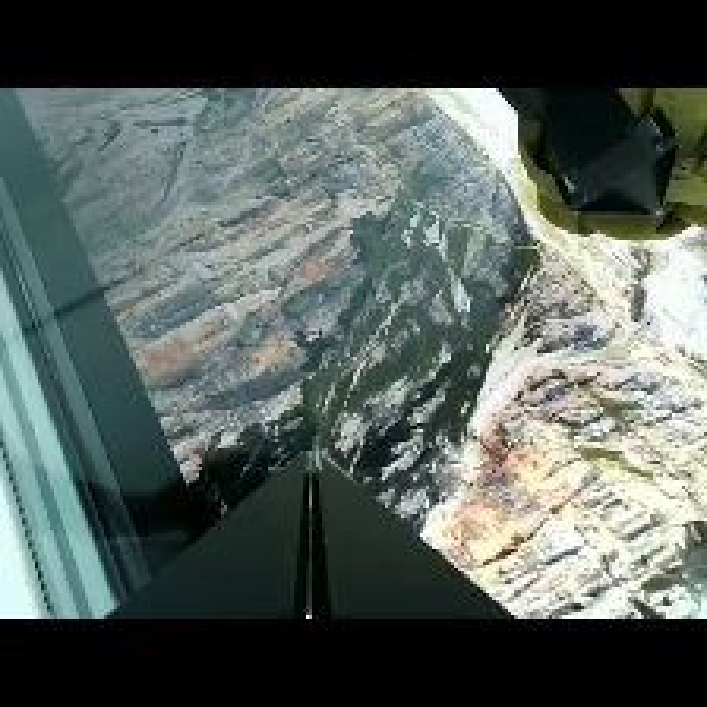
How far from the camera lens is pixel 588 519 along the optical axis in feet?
1.311

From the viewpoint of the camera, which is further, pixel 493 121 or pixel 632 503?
pixel 493 121

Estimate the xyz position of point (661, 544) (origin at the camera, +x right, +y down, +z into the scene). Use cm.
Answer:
(18.9, 8.1, 38.7)

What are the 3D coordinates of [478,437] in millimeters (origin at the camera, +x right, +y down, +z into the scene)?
(102, 26, 432)

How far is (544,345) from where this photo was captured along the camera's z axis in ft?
1.501

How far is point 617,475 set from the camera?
0.410m

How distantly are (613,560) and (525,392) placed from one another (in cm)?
11.0

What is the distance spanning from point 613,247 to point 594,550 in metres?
0.215

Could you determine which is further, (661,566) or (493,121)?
(493,121)

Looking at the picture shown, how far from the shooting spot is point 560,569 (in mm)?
388

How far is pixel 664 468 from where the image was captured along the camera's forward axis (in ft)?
1.335

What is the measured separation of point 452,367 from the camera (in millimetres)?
456

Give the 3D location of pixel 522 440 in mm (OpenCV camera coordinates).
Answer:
(127, 28, 428)

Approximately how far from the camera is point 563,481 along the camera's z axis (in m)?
0.412

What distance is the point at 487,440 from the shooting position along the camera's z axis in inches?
16.95

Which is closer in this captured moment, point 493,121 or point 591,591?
point 591,591

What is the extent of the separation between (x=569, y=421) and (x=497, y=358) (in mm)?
59

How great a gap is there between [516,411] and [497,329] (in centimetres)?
6.0

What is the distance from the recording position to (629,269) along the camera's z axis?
479 millimetres

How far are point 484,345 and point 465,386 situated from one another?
33mm
